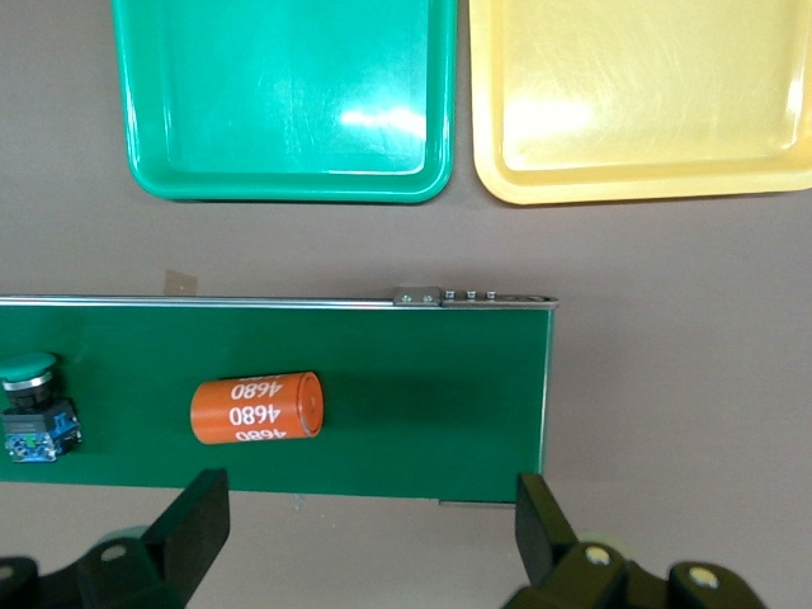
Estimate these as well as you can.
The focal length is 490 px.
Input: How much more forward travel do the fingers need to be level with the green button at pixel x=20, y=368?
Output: The fingertips would come level with the green button at pixel x=20, y=368 after a forward move of 19.4 centimeters.
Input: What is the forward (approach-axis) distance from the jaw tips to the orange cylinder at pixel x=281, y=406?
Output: The remaining forward travel before the fingers are even with the orange cylinder at pixel x=281, y=406 is 16.3 centimeters.
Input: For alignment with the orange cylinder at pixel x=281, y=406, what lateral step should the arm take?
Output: Seen from the wrist camera, the orange cylinder at pixel x=281, y=406 is offset from the fingertips by 7.3 centimeters to the left.
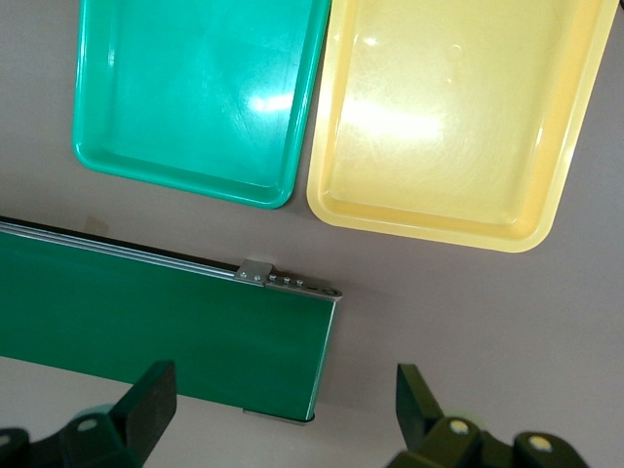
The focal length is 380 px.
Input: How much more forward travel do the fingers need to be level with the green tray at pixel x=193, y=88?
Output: The fingertips would come level with the green tray at pixel x=193, y=88 after a forward move of 28.0 centimeters.
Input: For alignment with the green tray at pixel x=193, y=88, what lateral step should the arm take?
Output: Seen from the wrist camera, the green tray at pixel x=193, y=88 is offset from the fingertips by 12.1 centimeters to the left.
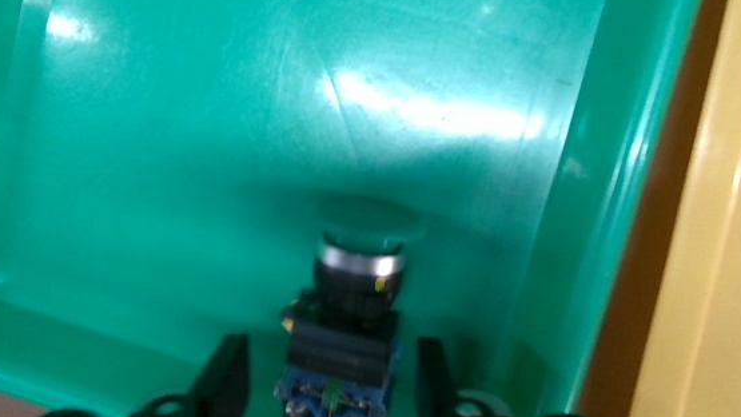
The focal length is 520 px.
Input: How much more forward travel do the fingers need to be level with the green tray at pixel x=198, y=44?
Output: The fingertips would come level with the green tray at pixel x=198, y=44 after a forward move of 4.2 centimeters.
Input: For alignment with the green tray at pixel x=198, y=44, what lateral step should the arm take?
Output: Seen from the wrist camera, the green tray at pixel x=198, y=44 is offset from the fingertips by 5.3 centimeters to the left.
